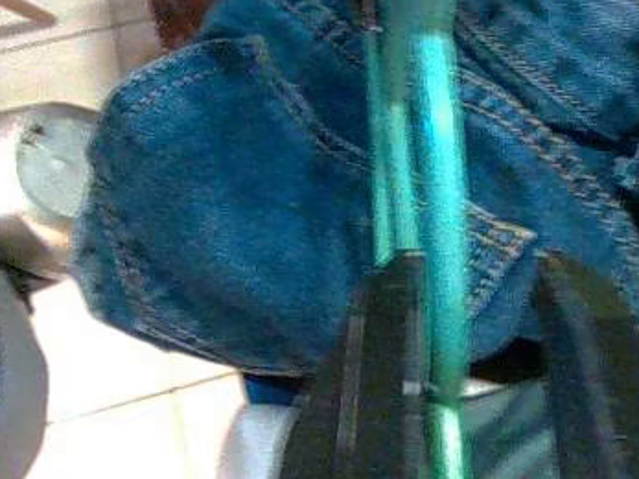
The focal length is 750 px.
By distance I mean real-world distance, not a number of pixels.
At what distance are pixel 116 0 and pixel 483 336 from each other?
134.7 centimetres

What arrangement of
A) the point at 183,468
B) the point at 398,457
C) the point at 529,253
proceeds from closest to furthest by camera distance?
the point at 398,457
the point at 529,253
the point at 183,468

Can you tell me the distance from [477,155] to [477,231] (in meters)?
0.022

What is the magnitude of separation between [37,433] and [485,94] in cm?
21.7

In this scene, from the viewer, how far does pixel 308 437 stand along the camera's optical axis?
78mm

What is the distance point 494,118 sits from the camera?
0.686 feet

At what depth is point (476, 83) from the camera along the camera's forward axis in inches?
8.44

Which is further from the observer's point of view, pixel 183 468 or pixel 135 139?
pixel 183 468

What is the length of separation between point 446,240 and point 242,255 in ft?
0.396

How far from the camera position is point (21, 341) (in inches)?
12.09

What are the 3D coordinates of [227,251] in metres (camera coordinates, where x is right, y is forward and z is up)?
(-0.024, 0.207, -0.003)

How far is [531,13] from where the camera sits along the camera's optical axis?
0.702ft

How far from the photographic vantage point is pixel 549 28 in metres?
0.212

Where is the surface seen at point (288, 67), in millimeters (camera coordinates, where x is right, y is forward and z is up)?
(-9, 227, 52)

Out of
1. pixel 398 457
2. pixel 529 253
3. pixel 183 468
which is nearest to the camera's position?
pixel 398 457

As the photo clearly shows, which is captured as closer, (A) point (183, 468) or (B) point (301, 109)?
(B) point (301, 109)

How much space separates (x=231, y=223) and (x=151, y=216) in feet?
0.071

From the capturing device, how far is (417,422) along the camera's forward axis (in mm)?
75

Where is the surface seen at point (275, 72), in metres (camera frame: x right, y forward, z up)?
(-0.013, 0.227, 0.050)

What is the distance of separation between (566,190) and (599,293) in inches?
4.86

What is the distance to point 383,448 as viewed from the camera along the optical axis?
7.4 centimetres

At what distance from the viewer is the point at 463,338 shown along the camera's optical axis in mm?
90

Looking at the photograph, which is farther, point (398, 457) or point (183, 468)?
point (183, 468)
